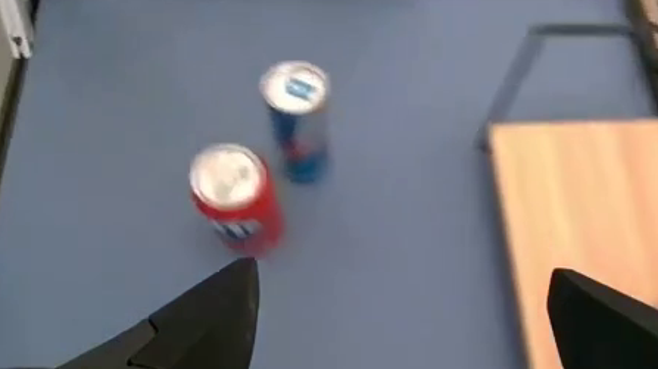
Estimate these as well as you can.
The segment joining the red can at <231, 180> and the blue can at <293, 84> has a length of 99 millimeters.
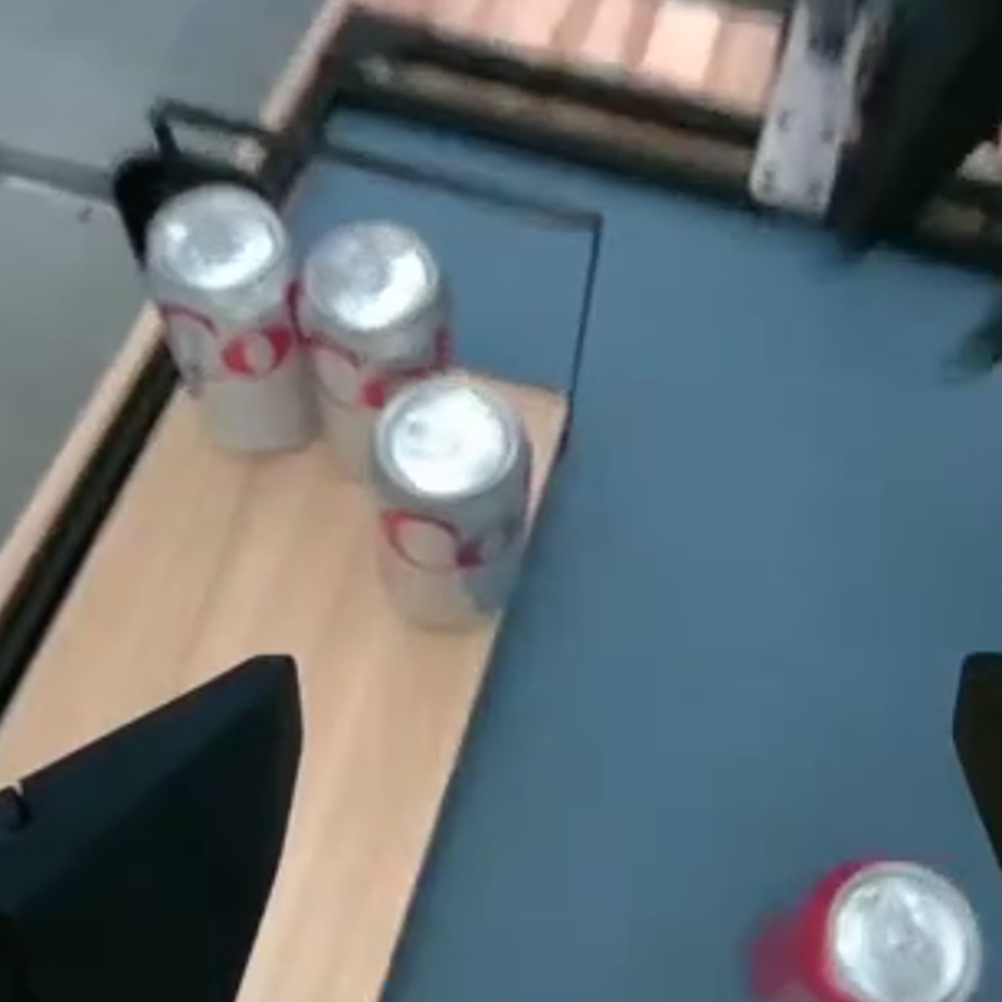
The segment joining the silver can at <217, 260> and the silver-topped can at <371, 276> has a length of 66 millimeters.
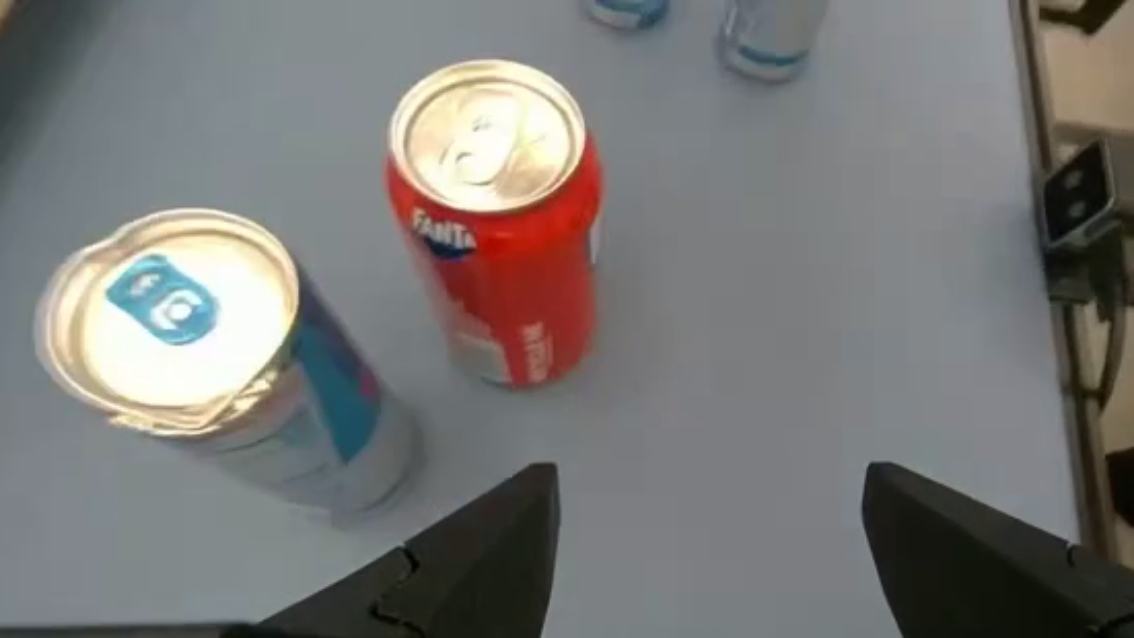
The segment joining the slim can at <188, 332> and the red can at <494, 175> has a length of 78 millimeters.
